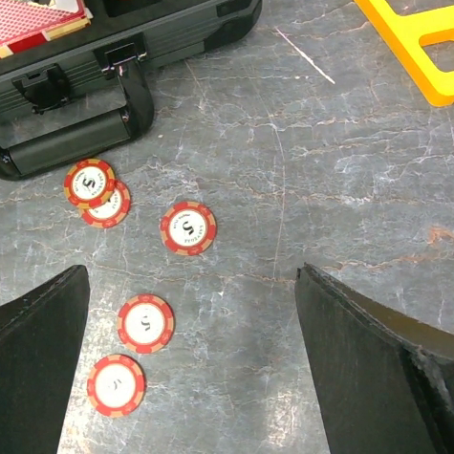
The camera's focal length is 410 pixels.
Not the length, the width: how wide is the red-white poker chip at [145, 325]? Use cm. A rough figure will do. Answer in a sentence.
The red-white poker chip at [145, 325] has a width of 4 cm.

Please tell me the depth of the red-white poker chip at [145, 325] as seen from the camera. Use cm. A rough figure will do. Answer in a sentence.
The z-distance from the camera to the red-white poker chip at [145, 325] is 28 cm.

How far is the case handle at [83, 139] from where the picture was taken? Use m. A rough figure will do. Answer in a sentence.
The distance between the lens and the case handle at [83, 139] is 0.30 m.

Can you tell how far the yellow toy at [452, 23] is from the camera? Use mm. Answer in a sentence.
From where the picture was taken, the yellow toy at [452, 23] is about 296 mm away.

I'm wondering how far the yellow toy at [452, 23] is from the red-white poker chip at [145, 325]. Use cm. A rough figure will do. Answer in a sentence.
The estimated distance from the yellow toy at [452, 23] to the red-white poker chip at [145, 325] is 31 cm.

